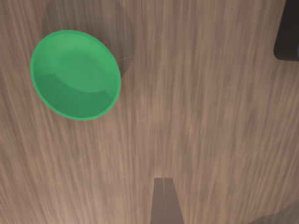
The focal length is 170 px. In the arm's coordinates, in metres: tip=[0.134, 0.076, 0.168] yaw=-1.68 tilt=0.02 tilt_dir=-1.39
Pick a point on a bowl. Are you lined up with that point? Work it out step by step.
Bowl: pixel (75, 74)
Spot straight below the gripper: (158, 136)
Offset right in the image ≈ -0.091 m
Offset up in the image ≈ 0.076 m
Image right, in the arm's axes = (cos(yaw), sin(yaw)) = (cos(-1.68), sin(-1.68)) = (-0.109, -0.994)
Image up, in the arm's axes = (-sin(yaw), cos(yaw)) = (0.994, -0.109)
Move = offset right × image right + offset up × image up = -0.091 × (-0.109, -0.994) + 0.076 × (0.994, -0.109) = (0.085, 0.082) m
Goal = tip + move = (0.134, 0.076) + (0.085, 0.082) = (0.219, 0.158) m
Length of the move = √(0.085² + 0.082²) = 0.118 m
Lined up (within 0.02 m)? 0.118 ≥ 0.02, so no
